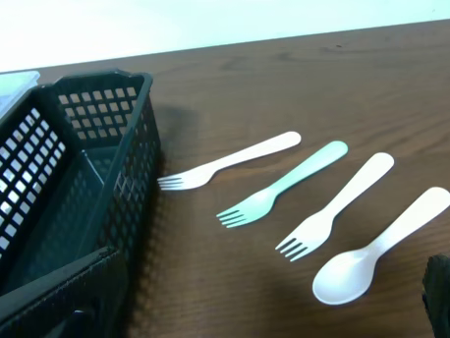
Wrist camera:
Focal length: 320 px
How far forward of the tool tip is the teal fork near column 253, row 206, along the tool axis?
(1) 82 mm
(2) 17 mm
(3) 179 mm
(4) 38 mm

3

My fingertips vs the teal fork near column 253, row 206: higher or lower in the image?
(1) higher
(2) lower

2

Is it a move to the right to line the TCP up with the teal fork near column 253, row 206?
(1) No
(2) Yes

1

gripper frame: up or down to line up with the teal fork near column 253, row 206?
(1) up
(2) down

2

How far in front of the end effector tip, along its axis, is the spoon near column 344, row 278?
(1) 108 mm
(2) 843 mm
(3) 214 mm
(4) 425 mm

1

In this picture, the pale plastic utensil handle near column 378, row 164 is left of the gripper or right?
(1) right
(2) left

1

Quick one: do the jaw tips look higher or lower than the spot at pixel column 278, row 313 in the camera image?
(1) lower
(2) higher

2

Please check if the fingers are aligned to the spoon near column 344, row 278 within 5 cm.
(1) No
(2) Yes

1

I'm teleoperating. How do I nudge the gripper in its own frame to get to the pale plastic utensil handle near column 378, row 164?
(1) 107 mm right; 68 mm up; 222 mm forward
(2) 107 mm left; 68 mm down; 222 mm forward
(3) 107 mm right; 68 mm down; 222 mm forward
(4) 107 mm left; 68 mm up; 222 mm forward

3

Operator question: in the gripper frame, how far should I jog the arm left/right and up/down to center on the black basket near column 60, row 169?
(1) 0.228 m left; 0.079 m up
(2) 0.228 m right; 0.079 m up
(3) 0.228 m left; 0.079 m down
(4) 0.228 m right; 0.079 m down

3

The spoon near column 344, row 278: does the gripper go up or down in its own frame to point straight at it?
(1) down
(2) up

1

